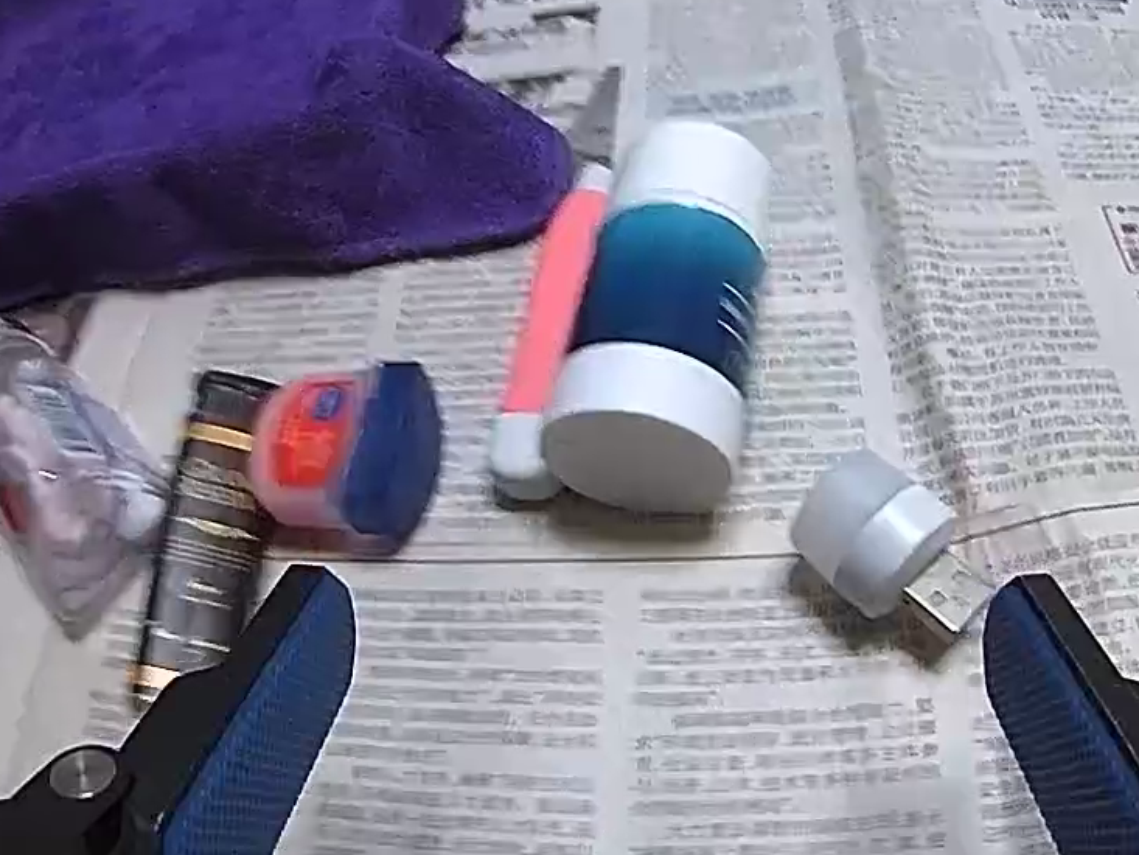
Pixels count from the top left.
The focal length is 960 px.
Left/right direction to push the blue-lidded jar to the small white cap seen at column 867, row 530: right.
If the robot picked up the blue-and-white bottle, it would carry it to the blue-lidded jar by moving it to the left in the frame.
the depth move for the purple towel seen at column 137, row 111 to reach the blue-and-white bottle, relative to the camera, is closer
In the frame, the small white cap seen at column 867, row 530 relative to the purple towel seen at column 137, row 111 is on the right.
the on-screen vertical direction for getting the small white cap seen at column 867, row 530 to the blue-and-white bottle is up
